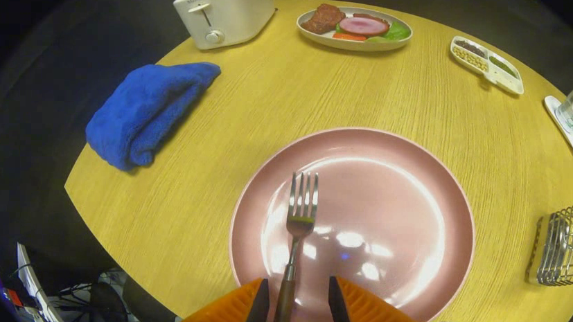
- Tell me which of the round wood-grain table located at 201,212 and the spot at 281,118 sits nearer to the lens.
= round wood-grain table located at 201,212
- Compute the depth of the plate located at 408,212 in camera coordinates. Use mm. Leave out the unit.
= 169
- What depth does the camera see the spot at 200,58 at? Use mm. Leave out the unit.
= 369
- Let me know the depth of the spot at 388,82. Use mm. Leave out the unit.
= 263
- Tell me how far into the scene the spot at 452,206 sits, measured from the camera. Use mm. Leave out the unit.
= 153
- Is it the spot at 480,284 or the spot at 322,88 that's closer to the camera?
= spot at 480,284
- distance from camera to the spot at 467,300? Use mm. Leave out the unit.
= 114
